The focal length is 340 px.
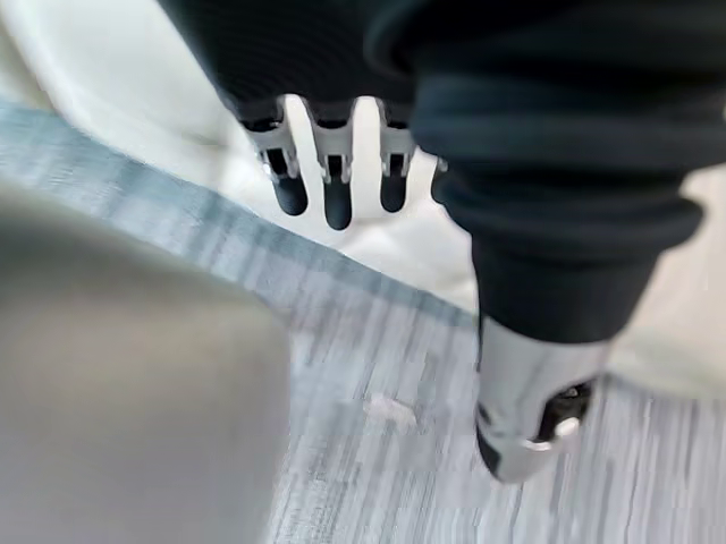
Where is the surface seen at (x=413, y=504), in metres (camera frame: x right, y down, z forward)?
(0.087, 0.459, 0.705)

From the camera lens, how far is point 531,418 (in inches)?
3.21

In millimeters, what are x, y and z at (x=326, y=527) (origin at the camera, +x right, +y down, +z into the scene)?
(-81, 444, 620)

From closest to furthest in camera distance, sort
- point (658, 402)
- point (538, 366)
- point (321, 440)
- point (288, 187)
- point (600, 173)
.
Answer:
point (600, 173)
point (538, 366)
point (288, 187)
point (321, 440)
point (658, 402)

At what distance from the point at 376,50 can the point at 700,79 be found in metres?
0.046

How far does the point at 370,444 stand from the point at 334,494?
106 mm

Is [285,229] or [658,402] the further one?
[658,402]

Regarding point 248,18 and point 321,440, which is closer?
point 248,18

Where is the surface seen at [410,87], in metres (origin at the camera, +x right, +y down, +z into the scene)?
(0.008, -0.039, 0.070)

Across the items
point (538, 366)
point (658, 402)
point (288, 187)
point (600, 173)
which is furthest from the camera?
point (658, 402)

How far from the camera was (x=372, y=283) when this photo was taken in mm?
706

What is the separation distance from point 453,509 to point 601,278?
855 mm

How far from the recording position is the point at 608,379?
0.985 metres

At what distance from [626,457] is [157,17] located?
4.513 feet

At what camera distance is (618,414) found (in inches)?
39.03

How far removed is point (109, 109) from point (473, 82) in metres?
0.581

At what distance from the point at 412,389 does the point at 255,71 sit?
2.356 feet

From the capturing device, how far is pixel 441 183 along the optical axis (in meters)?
0.069

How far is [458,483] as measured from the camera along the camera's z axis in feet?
2.485

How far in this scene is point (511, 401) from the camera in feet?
0.267

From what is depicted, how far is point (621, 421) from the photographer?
0.994 m

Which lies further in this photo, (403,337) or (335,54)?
(403,337)

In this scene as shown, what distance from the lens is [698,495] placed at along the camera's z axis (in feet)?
3.763
